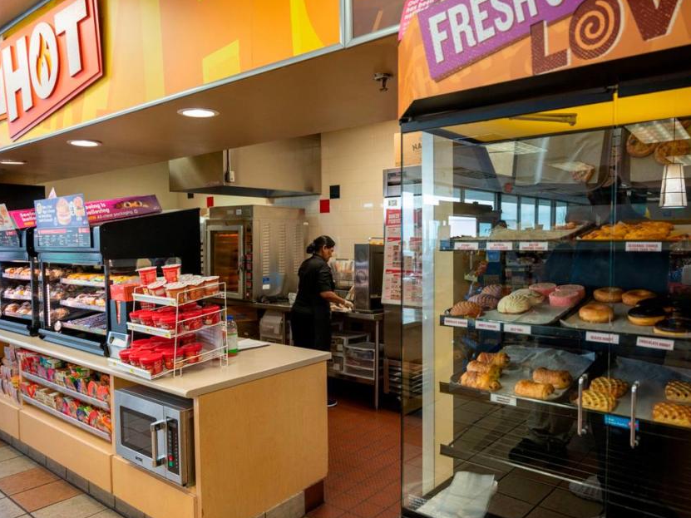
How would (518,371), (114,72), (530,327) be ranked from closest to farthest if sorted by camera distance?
(530,327) → (518,371) → (114,72)

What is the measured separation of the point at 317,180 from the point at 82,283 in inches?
136

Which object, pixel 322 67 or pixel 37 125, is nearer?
pixel 322 67

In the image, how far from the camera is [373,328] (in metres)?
5.44

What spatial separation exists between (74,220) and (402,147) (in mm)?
2512

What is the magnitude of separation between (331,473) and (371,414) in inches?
52.4

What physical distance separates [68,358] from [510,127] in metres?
3.01

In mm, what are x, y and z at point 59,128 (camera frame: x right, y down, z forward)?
(-2095, -957, 3755)

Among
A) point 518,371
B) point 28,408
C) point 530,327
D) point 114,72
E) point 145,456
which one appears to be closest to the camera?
point 530,327

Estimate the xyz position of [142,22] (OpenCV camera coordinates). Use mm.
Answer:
(-1219, -1420, 3070)

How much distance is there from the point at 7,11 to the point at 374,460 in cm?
445

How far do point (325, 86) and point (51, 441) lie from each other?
3.04 meters

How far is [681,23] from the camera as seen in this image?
116 cm

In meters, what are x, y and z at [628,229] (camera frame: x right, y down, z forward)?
(0.95, -0.10, 1.68)

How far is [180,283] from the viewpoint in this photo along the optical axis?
2836mm

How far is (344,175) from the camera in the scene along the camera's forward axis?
20.4 ft

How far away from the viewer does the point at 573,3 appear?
1.29m

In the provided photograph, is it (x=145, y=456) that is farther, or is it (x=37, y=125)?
(x=37, y=125)

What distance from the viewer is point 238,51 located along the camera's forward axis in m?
2.54

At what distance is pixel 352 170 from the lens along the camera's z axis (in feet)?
20.2

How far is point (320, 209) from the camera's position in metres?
6.49

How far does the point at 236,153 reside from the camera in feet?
19.4

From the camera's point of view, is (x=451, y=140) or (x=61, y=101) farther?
(x=61, y=101)
